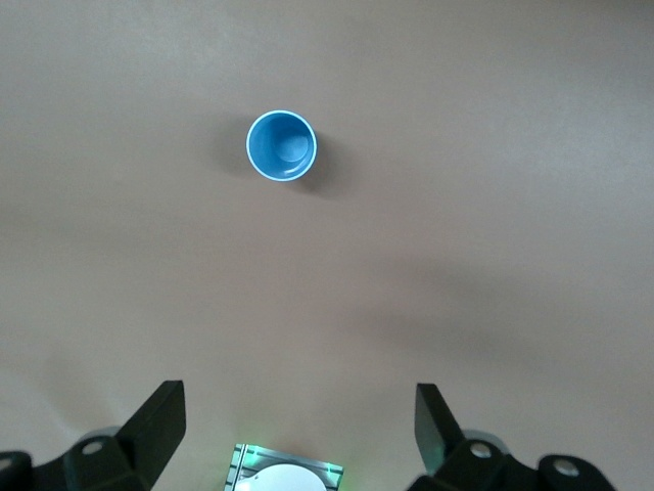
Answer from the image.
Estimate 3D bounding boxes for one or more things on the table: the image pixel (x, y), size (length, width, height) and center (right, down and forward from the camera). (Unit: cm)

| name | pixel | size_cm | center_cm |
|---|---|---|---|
| blue cup | [281, 145] | [8.3, 7.6, 8.3] | [-5.4, -12.6, 50.7] |

